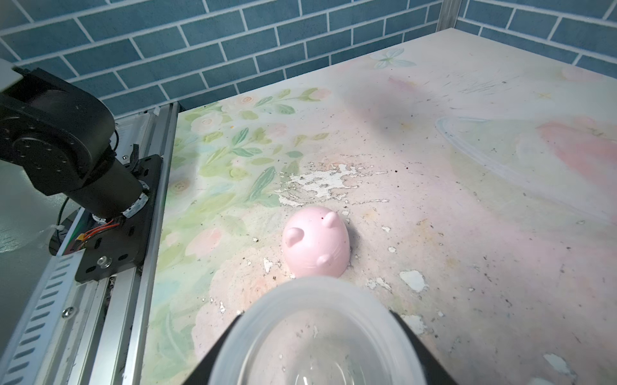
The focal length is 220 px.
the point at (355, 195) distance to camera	10.5 inches
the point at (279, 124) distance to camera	15.2 inches
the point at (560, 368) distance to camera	5.9 inches
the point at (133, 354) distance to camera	7.5 inches
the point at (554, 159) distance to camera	10.3 inches
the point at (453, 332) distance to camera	6.7 inches
